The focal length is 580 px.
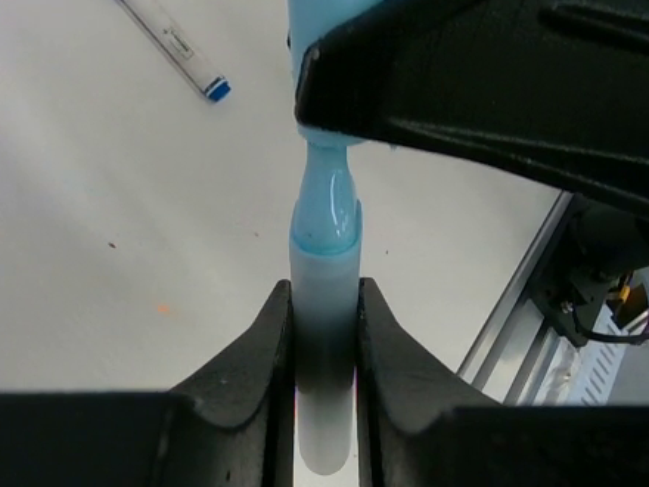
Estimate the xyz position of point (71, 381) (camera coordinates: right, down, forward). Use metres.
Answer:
(-0.115, 0.063, 0.266)

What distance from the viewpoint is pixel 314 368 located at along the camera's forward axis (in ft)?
0.43

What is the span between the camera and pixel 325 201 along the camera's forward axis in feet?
0.34

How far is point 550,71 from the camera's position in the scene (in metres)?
0.08

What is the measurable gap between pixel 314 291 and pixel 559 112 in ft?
0.19

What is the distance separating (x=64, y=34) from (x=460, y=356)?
0.32 meters

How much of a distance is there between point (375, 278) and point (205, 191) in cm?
12.5

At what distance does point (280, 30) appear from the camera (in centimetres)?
39.8

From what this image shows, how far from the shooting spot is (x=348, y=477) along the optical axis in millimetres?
328

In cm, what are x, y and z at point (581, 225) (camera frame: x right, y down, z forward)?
(22.0, -1.6, 48.9)

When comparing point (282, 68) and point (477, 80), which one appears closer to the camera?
point (477, 80)

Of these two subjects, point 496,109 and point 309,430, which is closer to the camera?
point 496,109

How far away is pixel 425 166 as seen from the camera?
1.439 feet

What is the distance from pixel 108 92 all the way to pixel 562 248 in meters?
0.37

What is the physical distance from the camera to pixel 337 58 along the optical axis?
0.08 meters

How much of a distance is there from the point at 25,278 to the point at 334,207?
21.5 cm

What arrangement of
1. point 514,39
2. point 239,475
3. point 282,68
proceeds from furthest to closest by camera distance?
point 282,68, point 514,39, point 239,475

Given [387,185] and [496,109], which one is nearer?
[496,109]

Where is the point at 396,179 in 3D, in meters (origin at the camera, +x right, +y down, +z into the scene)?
(0.052, -0.047, 0.418)

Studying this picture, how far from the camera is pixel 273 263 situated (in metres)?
0.34

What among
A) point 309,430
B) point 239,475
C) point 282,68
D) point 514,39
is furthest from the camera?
point 282,68

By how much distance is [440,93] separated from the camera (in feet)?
0.27

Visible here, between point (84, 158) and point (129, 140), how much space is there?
0.087ft
